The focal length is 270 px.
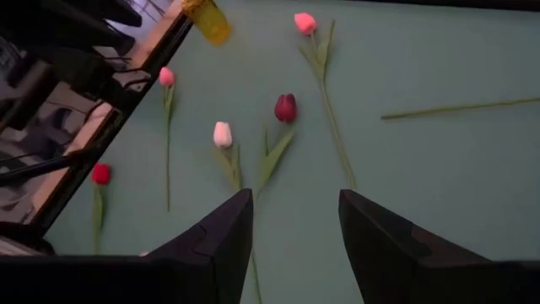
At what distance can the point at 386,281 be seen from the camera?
2.81 inches

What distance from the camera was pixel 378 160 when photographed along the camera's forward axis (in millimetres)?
354

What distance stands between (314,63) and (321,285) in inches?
13.30

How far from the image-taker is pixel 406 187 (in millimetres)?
326

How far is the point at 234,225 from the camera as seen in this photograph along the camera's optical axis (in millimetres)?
74

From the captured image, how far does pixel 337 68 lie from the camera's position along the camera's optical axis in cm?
43.8

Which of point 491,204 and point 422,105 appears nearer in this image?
point 491,204

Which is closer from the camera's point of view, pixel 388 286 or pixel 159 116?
pixel 388 286

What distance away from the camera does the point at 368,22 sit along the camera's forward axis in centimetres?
44.7

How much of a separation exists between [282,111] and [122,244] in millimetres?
380

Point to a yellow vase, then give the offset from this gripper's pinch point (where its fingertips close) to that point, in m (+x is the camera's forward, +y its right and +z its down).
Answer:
(207, 19), offset (0.451, -0.144, -0.293)

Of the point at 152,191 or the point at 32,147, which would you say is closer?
the point at 152,191

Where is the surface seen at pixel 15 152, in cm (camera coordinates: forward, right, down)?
(131.8, -125.2, -0.5)

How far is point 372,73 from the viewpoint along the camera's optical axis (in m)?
0.41

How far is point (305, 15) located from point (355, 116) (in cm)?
21.9

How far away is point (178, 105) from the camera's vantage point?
0.58 metres

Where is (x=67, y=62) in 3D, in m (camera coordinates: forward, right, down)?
(0.522, -0.397, -0.176)

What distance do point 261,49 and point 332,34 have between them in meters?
0.14
